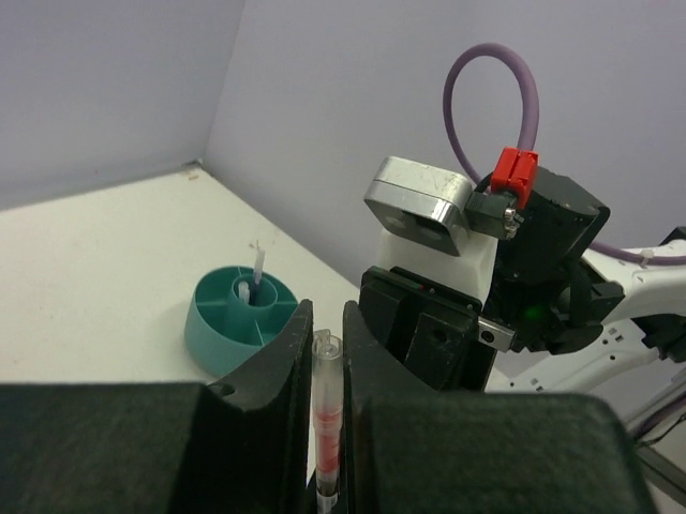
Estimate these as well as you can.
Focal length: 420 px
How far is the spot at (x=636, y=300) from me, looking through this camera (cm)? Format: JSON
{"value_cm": 34.2}

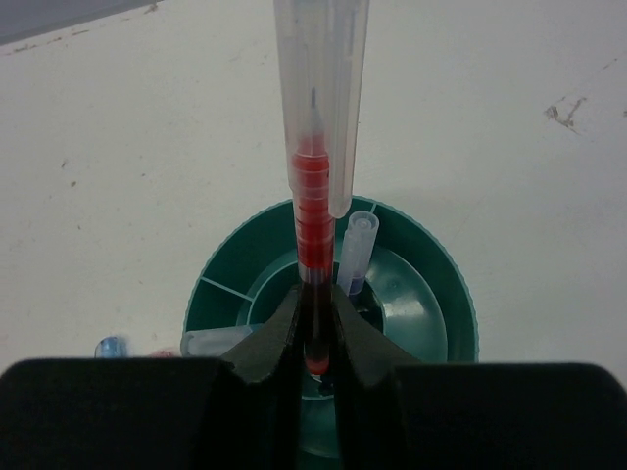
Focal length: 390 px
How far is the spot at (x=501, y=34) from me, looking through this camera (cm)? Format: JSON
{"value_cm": 34.5}

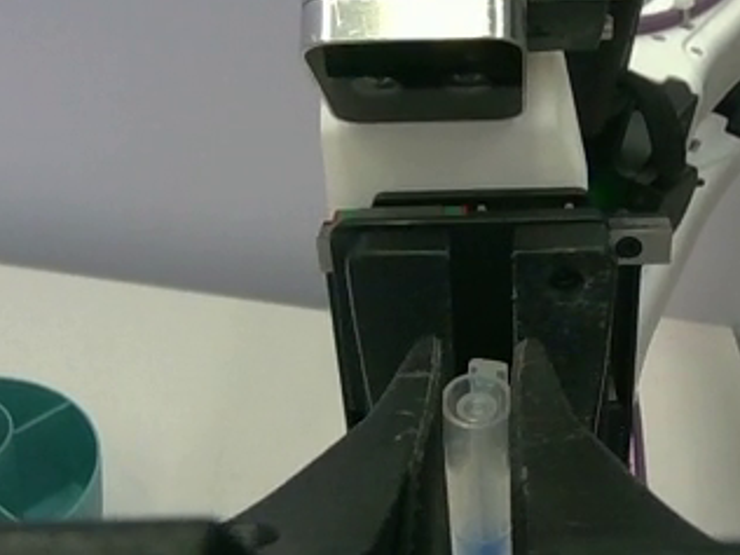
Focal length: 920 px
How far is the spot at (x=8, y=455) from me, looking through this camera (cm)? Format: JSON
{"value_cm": 53.5}

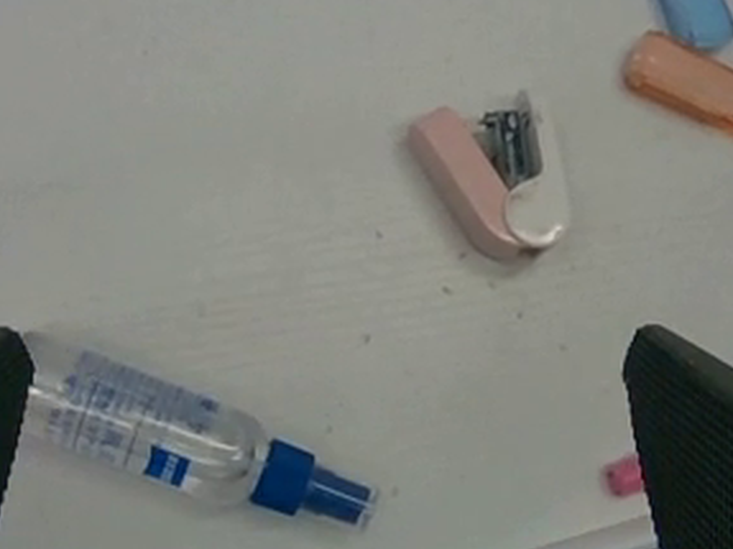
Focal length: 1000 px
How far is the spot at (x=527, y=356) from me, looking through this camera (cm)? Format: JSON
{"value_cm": 37.9}

